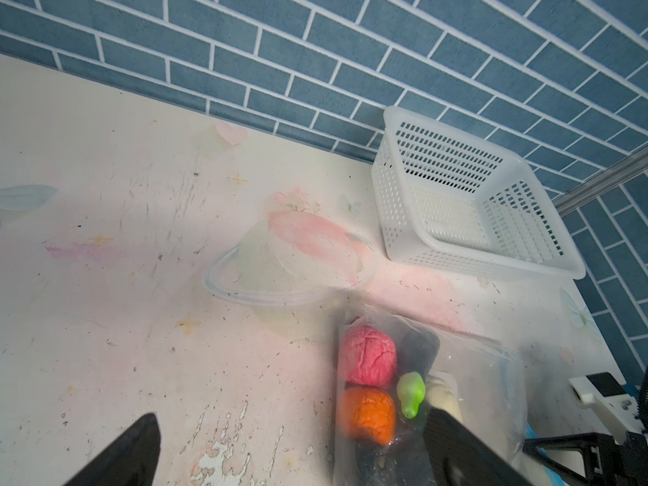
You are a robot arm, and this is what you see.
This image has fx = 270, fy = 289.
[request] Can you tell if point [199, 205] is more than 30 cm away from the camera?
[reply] Yes
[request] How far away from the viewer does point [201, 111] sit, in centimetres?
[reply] 48.0 cm
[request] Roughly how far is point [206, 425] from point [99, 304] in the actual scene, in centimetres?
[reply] 16.2 cm
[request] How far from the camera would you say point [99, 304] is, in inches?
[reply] 10.1 in
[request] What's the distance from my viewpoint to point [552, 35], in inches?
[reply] 18.4 in
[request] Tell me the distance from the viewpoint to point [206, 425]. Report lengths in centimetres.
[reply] 24.9 cm
